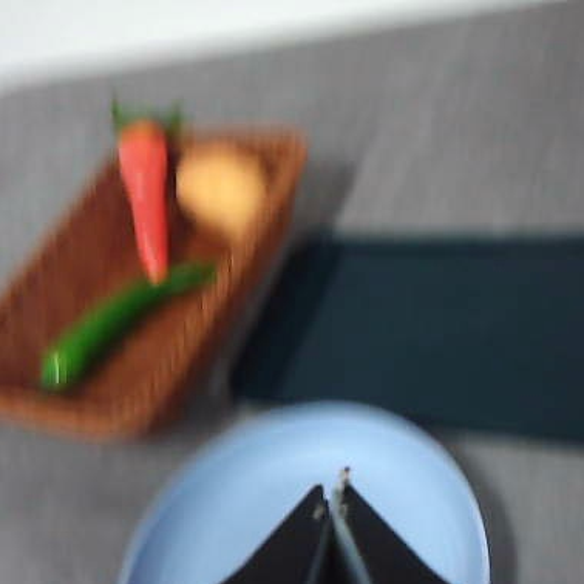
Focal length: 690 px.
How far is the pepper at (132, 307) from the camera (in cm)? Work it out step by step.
Physical size ≈ 14.5 cm
Endpoints: (38, 379), (194, 261)
Apparent size = √((194 - 38)² + (379 - 261)²) = 196 px
Depth = focal length × physical size / apparent size = 690 × 14.5 / 196 = 51.0 cm
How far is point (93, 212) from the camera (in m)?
0.565
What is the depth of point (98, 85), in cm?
84.5
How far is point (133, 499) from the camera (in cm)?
45.1
